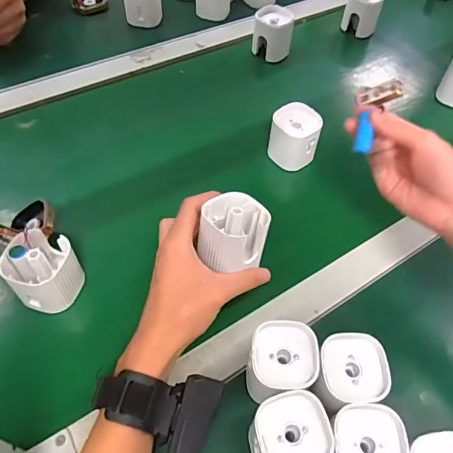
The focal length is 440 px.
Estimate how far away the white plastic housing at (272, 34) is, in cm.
70.2
